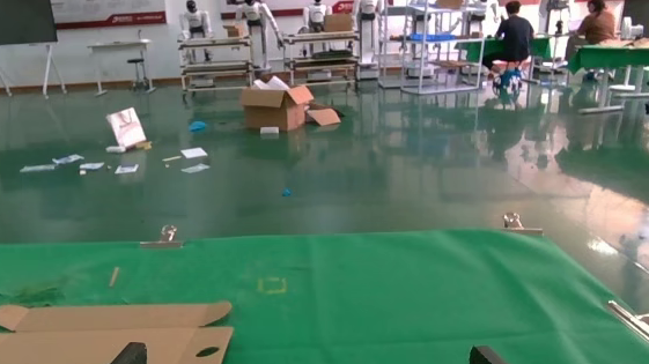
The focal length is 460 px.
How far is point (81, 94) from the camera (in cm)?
652.1
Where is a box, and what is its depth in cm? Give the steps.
Pixel: (267, 108)
Edges: (244, 110), (305, 108)
Span in pixels = √((305 − 244)² + (110 − 108)²) = 61 px
Actual span ≈ 58.4 cm
Distance = focal length × actual span ÷ span in pixels = 460 × 58.4 ÷ 61 = 440.4 cm
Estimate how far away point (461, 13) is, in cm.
619.0
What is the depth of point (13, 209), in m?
2.971
